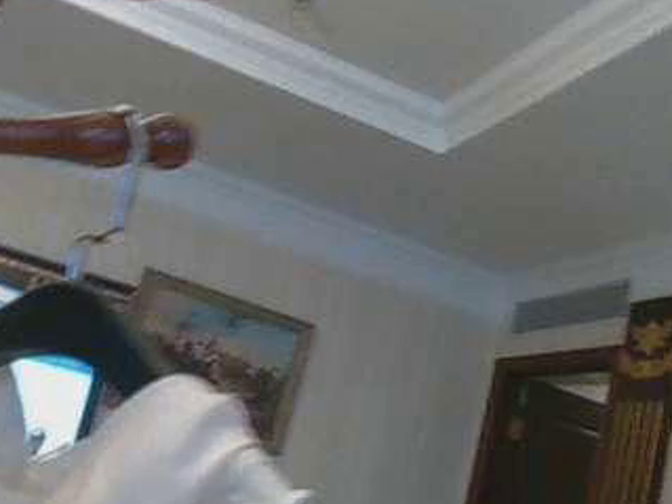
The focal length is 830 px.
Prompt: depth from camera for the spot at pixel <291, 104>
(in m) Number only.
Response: 2.92

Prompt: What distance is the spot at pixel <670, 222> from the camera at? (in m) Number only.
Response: 3.16

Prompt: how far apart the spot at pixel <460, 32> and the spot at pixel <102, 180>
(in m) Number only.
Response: 1.64

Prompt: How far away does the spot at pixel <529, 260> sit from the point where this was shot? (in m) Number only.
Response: 3.86

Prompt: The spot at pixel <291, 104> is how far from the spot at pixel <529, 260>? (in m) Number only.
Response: 1.49

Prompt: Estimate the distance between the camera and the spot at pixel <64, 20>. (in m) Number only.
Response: 2.70

